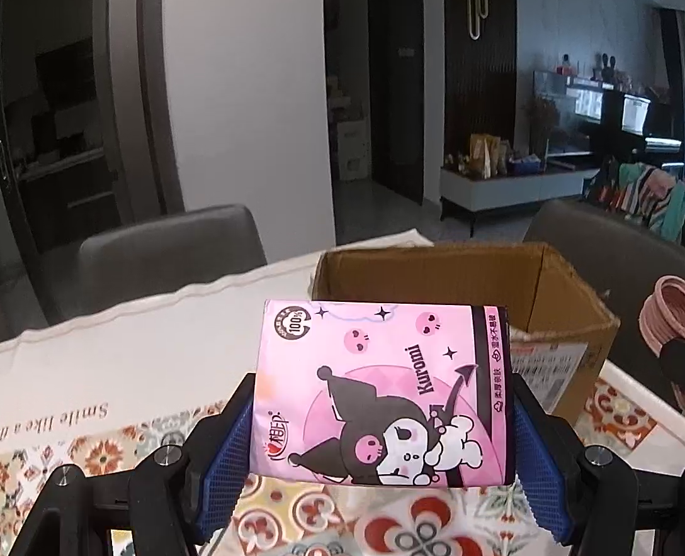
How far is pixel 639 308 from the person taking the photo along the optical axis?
42.2 cm

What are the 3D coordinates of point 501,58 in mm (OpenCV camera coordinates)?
(1117, -1616, 2320)

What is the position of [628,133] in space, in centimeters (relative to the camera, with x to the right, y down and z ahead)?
(264.8, -139.5, 273.0)

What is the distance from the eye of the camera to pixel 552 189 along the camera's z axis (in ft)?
8.27

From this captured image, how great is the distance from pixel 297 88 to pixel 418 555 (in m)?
1.43

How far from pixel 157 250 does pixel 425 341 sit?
0.66m

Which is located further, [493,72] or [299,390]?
[493,72]

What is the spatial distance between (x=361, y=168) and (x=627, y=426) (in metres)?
3.64

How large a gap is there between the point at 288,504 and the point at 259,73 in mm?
1351

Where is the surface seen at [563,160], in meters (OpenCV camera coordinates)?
(1.825, -1.000, 2.748)

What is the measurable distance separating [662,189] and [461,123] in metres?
1.72

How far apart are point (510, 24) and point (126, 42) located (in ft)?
8.25

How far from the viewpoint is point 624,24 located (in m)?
2.51

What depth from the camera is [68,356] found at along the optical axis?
49.1cm

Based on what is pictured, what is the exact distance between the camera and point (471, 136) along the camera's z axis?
2.38 m

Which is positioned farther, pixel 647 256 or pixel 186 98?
pixel 186 98

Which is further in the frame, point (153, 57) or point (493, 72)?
point (493, 72)

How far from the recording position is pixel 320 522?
281mm

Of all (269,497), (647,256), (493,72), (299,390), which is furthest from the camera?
(493,72)

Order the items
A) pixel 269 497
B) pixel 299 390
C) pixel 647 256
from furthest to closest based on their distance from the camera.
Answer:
pixel 647 256 → pixel 269 497 → pixel 299 390

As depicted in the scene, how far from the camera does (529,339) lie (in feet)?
0.79

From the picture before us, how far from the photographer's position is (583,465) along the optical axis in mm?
62

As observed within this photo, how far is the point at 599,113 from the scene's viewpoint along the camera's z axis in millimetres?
2781
